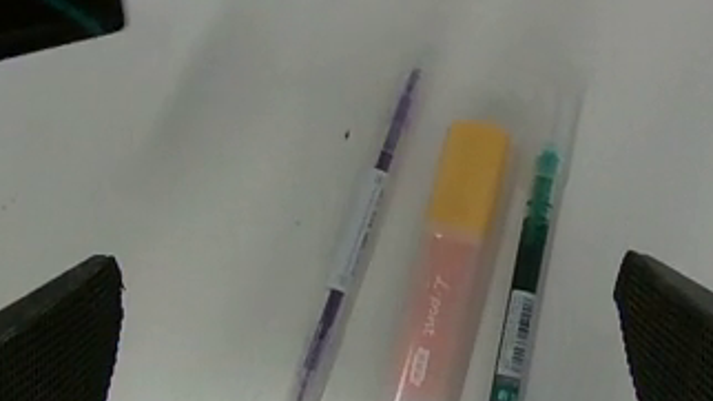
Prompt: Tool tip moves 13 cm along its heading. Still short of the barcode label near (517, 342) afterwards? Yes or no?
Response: no

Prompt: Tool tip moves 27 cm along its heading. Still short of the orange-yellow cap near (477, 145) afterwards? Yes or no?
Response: no

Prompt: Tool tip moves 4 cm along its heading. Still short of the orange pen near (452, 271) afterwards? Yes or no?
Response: yes

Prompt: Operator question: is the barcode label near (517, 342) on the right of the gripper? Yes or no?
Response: yes

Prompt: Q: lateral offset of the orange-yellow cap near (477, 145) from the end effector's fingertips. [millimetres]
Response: 39 mm to the right

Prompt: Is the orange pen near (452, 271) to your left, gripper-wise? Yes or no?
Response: no

